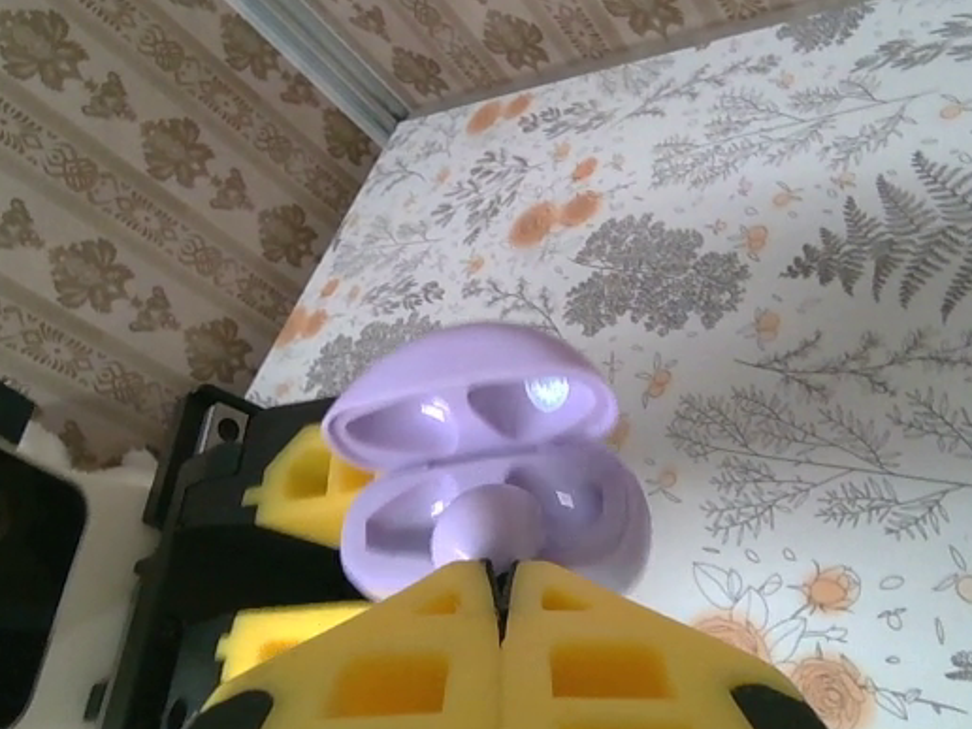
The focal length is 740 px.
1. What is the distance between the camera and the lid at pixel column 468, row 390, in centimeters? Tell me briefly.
The lid at pixel column 468, row 390 sits 11.2 centimeters from the camera.
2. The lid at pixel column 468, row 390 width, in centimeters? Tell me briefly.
Edge to edge, the lid at pixel column 468, row 390 spans 2.2 centimeters.
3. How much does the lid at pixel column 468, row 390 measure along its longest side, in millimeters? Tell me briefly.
Measured end to end, the lid at pixel column 468, row 390 is approximately 44 millimeters.
